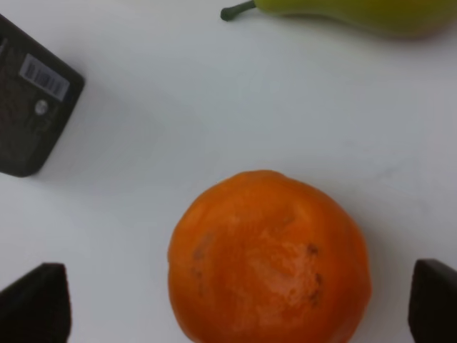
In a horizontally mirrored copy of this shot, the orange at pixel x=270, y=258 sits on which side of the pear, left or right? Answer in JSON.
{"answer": "right"}
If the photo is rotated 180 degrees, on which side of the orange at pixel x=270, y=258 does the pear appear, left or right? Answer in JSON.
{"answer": "left"}
